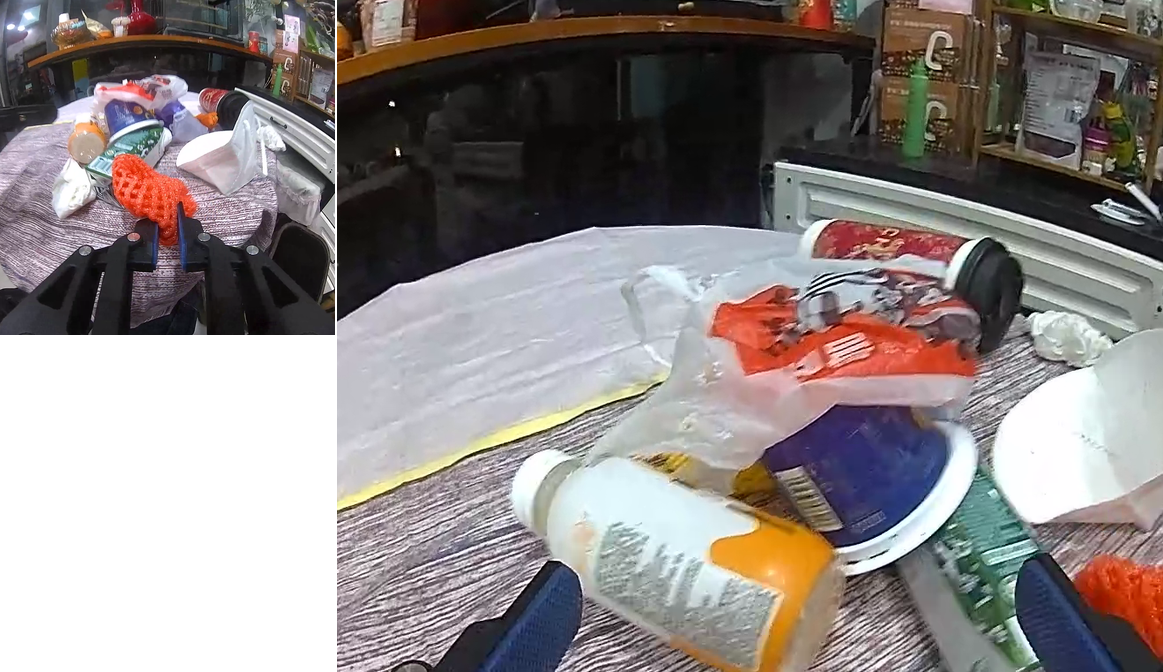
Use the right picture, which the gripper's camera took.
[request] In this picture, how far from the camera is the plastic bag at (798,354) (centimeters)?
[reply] around 19.0 cm
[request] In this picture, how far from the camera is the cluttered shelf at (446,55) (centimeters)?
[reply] around 51.3 cm
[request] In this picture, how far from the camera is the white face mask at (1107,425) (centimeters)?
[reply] around 24.4 cm
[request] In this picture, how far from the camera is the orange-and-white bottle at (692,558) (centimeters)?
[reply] around 16.6 cm
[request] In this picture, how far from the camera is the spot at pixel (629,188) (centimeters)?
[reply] around 168.9 cm
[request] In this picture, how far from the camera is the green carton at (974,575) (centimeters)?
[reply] around 16.4 cm
